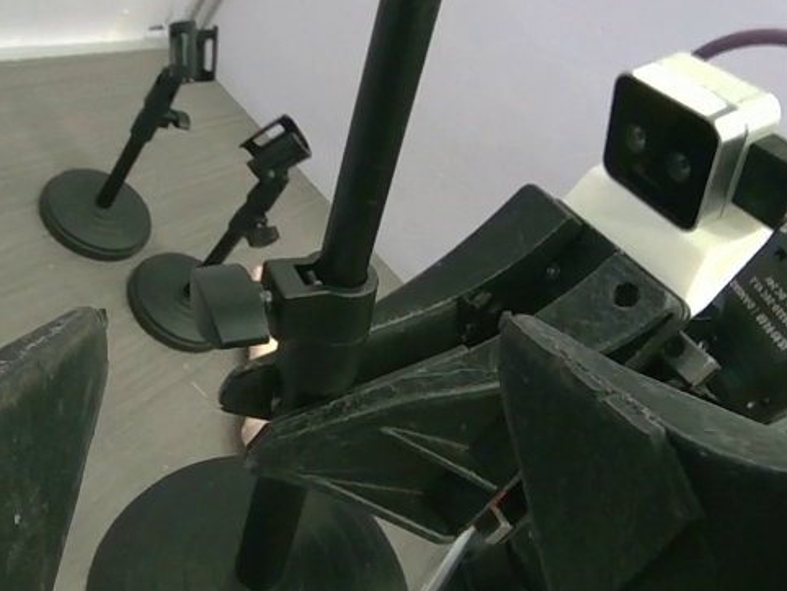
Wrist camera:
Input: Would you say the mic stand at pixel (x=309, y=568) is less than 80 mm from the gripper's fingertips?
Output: Nope.
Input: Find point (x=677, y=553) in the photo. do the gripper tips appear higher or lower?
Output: Higher.
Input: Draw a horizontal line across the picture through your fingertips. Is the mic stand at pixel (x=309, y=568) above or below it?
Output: Below.
